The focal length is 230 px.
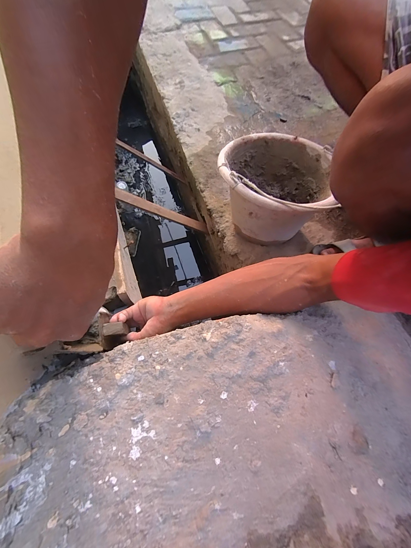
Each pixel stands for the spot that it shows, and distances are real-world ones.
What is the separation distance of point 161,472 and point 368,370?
1.019 feet

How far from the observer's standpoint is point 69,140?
122 millimetres

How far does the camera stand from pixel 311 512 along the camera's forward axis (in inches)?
9.57

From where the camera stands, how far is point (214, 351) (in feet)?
0.957

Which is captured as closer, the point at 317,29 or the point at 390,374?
the point at 390,374

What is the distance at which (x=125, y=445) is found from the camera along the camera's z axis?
25.1cm

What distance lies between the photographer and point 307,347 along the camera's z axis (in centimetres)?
33.4

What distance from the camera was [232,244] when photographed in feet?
1.833

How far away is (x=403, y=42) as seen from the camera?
1.247 feet

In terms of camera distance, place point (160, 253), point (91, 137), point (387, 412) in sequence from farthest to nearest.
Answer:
1. point (160, 253)
2. point (387, 412)
3. point (91, 137)

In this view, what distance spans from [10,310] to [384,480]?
0.430 meters

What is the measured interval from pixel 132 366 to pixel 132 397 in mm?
35

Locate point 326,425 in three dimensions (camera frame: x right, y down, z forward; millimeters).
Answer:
(154, 192, 289)

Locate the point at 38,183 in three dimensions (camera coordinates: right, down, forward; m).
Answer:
(-0.092, -0.050, 0.126)

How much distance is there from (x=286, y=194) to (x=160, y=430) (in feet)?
1.783

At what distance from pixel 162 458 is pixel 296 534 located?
0.510 ft

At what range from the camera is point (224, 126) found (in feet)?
2.549

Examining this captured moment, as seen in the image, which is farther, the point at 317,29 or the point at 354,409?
the point at 317,29

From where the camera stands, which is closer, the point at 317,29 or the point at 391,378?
the point at 391,378

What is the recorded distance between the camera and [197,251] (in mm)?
1111

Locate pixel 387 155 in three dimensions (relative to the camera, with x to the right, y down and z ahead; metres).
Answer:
(0.151, -0.099, 0.190)

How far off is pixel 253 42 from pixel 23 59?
134.3 cm

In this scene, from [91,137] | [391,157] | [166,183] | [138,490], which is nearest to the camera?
[91,137]
